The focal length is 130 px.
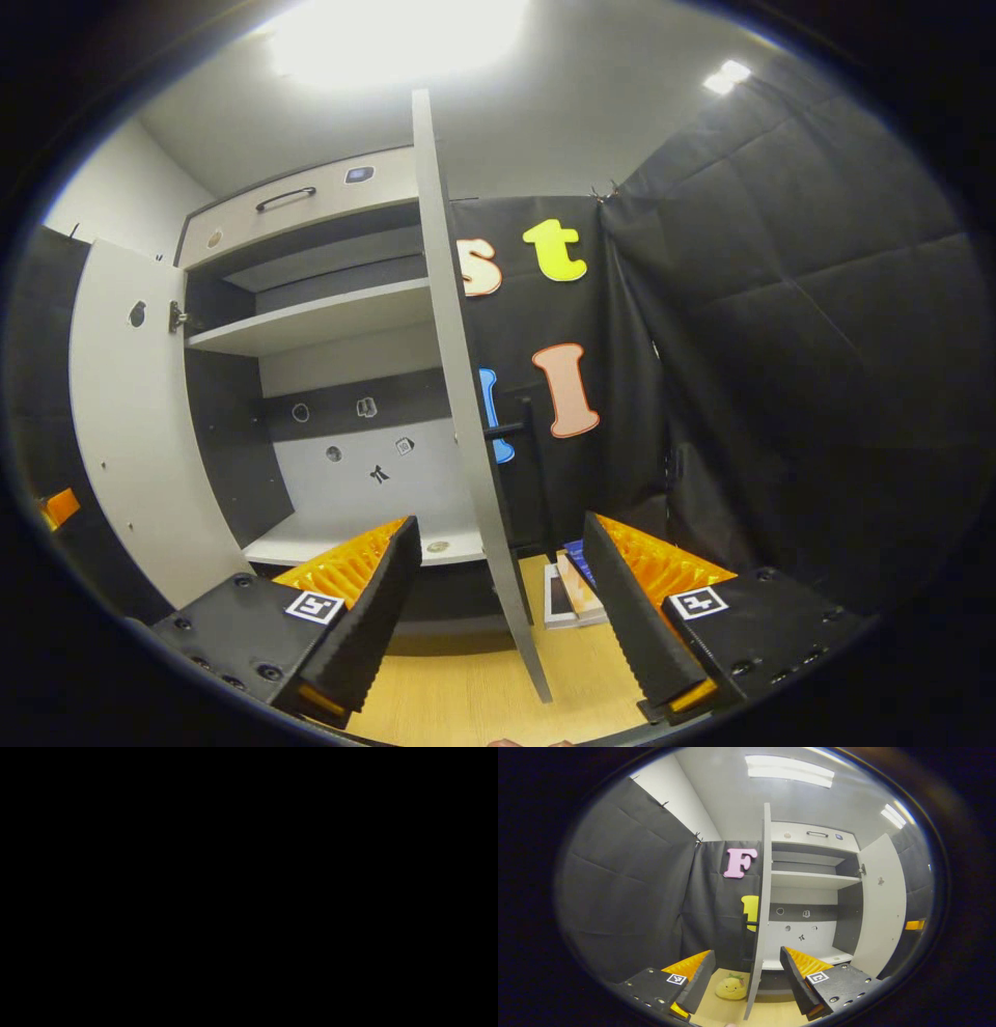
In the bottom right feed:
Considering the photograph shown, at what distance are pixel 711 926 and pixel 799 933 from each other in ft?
1.984

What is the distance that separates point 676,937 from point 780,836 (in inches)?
42.88

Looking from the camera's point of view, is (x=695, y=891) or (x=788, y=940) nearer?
(x=788, y=940)

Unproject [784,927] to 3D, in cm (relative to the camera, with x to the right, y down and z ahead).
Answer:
(18.5, 22.0, 56.6)

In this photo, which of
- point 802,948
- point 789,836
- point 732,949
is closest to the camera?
point 789,836

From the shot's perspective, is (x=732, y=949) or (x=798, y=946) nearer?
(x=798, y=946)

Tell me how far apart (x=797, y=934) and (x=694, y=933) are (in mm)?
748

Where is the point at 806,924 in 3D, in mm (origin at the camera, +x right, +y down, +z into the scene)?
(301, 202, 550)

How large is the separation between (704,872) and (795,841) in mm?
754

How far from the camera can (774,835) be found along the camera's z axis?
37.3 centimetres

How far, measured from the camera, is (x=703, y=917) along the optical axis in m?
0.865

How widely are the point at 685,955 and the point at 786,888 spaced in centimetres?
101.9

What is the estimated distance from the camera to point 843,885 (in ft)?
1.376

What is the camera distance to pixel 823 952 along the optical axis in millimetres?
491

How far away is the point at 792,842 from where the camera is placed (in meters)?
0.357

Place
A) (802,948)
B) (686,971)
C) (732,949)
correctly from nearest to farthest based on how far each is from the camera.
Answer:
(686,971) < (802,948) < (732,949)

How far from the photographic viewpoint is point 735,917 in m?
0.789

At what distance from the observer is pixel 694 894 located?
2.961 feet

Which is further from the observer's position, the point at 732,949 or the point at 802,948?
the point at 732,949

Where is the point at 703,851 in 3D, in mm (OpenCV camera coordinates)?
(-368, -355, 967)

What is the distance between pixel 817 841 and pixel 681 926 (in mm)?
1103

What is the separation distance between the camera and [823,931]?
1.717 feet

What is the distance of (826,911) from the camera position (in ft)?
1.788
